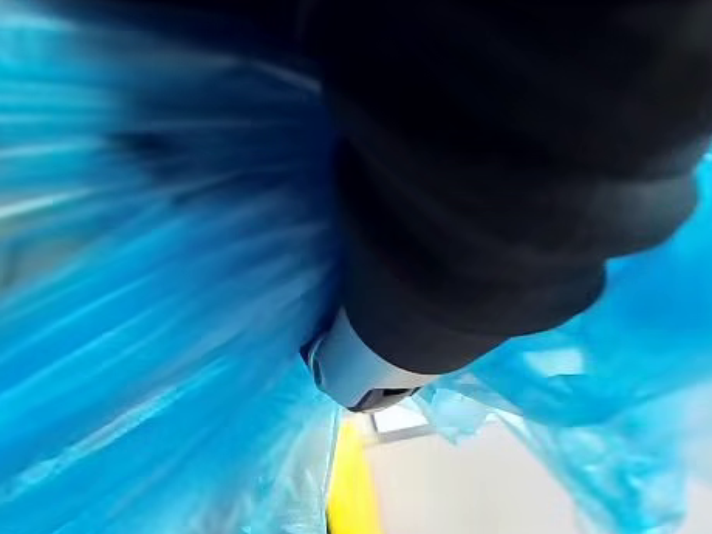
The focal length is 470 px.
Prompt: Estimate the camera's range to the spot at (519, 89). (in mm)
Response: 61 mm.

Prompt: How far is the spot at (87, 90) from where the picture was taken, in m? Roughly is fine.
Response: 0.08 m.

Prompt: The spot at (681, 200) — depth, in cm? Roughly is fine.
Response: 7 cm.

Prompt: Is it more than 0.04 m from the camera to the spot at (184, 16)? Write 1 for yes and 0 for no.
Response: 1

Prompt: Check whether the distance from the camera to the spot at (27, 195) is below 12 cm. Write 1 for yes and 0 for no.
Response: 1

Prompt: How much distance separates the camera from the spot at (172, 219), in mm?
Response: 95 mm.

